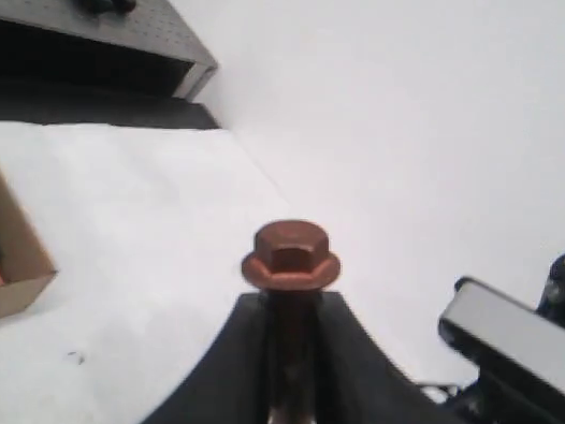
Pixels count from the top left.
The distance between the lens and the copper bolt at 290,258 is 104 mm.
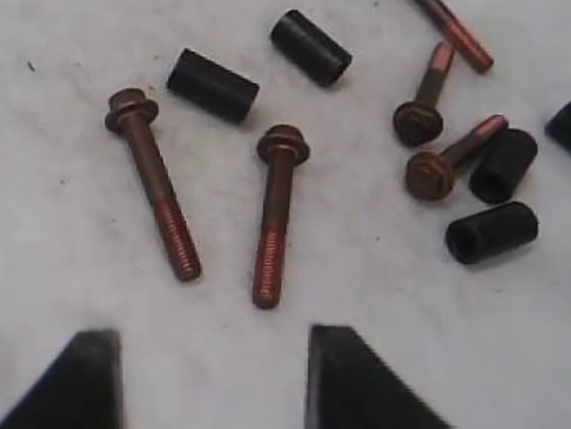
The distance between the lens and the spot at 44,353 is 188 mm.
